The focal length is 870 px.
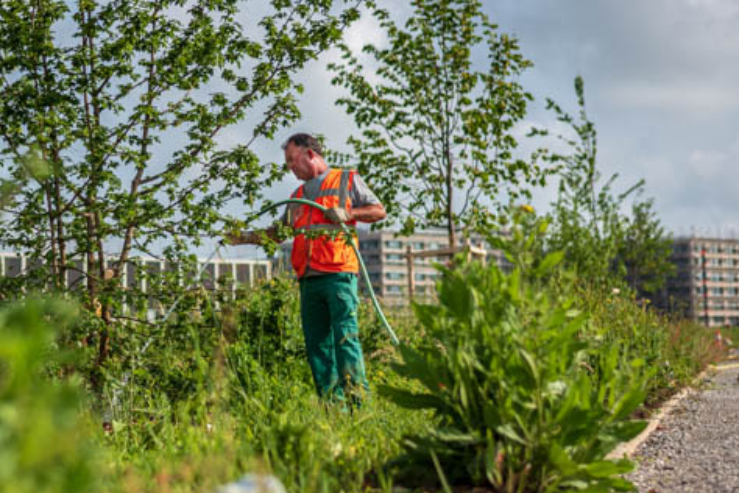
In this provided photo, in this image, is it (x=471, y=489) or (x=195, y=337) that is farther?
(x=195, y=337)

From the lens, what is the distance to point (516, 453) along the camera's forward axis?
11.3 feet

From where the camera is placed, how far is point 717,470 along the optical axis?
15.8 ft

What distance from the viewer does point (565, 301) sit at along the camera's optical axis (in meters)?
3.61

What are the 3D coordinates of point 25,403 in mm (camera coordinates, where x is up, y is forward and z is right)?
(-267, 1430, -580)

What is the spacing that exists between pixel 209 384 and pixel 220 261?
3.22ft

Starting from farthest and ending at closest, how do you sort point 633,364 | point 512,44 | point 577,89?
1. point 512,44
2. point 577,89
3. point 633,364

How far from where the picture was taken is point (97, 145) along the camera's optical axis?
15.0ft

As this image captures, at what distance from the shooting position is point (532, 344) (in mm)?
3363

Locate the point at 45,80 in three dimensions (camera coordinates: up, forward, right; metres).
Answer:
(0.89, 4.47, -1.74)

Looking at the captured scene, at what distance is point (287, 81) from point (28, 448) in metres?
4.09

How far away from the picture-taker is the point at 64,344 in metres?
4.45

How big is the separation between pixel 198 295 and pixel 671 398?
481 centimetres

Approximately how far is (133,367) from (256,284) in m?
2.77

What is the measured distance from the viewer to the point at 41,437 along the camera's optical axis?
134 cm

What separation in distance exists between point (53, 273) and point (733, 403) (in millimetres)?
6076

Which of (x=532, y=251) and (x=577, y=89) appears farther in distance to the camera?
(x=577, y=89)

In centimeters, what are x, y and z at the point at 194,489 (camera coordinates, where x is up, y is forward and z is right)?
(-74, 268, -54)

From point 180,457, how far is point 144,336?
1708mm

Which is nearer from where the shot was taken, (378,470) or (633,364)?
(378,470)

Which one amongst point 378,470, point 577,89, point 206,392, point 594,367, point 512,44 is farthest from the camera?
point 512,44

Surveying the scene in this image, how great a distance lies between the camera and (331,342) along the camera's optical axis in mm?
5995

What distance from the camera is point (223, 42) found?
16.1 feet
